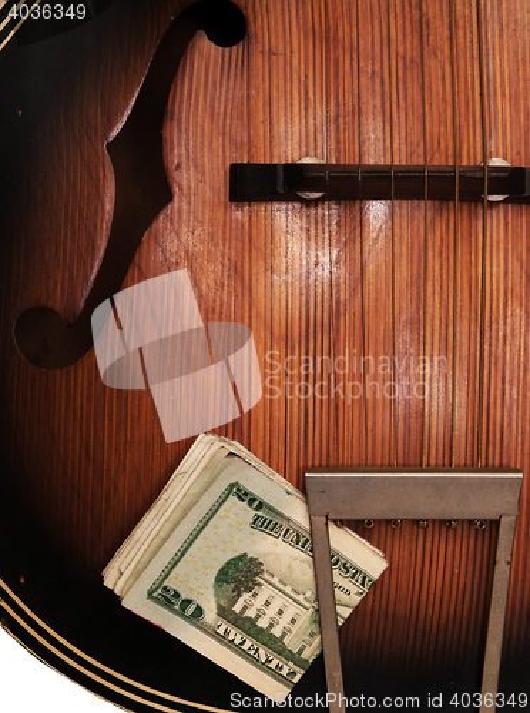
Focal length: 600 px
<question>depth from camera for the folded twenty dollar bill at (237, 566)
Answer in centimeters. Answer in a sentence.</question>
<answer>In this image, the depth of the folded twenty dollar bill at (237, 566) is roughly 22.1 cm.</answer>
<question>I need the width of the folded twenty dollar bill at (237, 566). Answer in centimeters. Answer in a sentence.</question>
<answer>The real-world width of the folded twenty dollar bill at (237, 566) is close to 7.6 cm.</answer>
